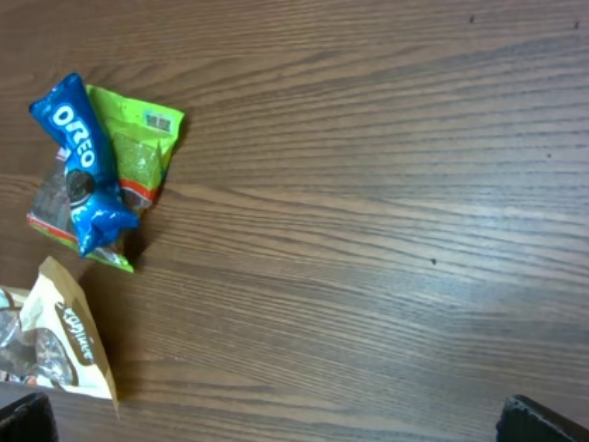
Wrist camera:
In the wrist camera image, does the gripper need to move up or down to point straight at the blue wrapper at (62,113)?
Up.
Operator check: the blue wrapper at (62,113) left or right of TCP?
Left.
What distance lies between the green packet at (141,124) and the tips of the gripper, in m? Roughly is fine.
Approximately 0.40 metres.
